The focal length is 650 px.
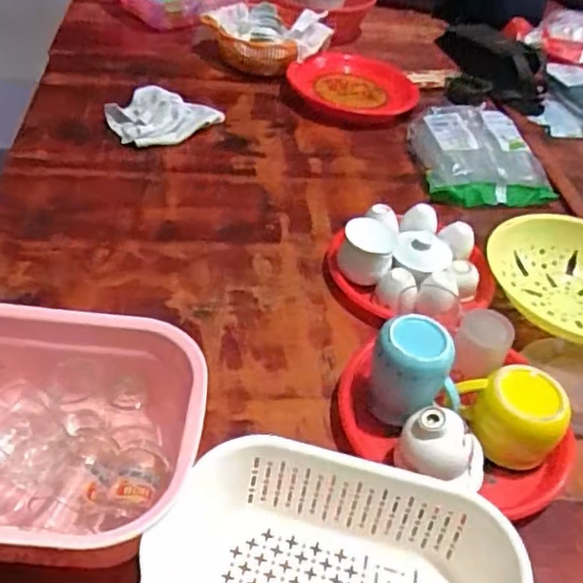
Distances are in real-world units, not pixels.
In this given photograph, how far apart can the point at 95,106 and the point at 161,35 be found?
471mm

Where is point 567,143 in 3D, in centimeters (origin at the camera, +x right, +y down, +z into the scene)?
(52.9, -28.4, 123.4)

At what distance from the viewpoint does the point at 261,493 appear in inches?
24.54

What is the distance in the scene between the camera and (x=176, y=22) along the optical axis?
148.6cm

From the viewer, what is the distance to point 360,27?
1480mm

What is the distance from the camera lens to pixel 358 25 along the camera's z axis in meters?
1.465

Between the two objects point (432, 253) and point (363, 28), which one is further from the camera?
point (363, 28)

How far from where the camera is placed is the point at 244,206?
99.7cm

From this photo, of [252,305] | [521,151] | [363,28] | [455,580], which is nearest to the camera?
[455,580]

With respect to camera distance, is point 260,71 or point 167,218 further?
point 260,71

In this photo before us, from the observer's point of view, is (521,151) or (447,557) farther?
(521,151)

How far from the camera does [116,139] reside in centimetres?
111.1

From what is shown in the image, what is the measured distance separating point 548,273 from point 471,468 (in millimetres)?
418

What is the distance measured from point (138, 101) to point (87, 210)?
0.302m

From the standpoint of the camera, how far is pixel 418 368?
664 mm

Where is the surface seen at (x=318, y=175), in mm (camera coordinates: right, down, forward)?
(45, -198, 1102)

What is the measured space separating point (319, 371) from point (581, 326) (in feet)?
1.222

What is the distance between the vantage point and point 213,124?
1.163 metres

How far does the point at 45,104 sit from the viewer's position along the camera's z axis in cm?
119.5

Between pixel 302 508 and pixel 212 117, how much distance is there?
2.521 ft

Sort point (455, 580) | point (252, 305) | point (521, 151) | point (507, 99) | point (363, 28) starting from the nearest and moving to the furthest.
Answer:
point (455, 580) → point (252, 305) → point (521, 151) → point (507, 99) → point (363, 28)

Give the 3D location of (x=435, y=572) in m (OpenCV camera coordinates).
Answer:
(0.133, 0.258, 0.605)
